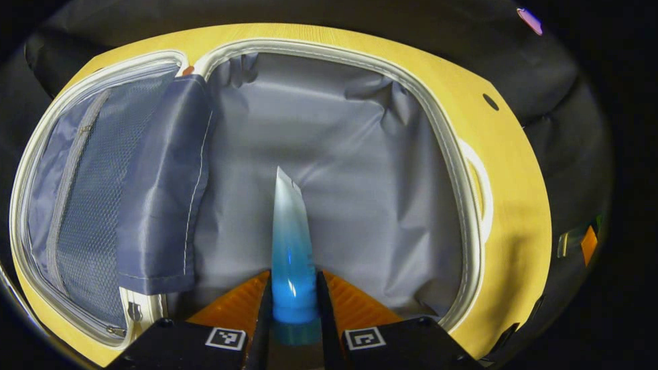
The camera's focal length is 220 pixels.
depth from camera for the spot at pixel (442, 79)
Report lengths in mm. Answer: 331 mm
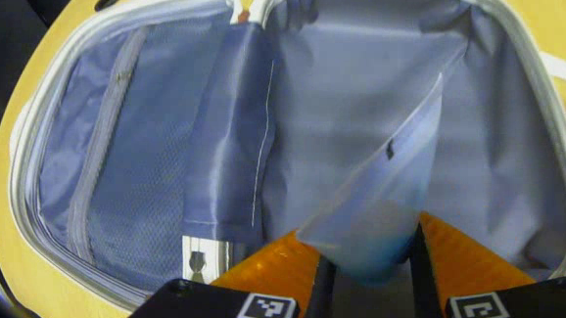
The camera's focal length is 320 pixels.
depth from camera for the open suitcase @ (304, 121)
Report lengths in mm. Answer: 219 mm
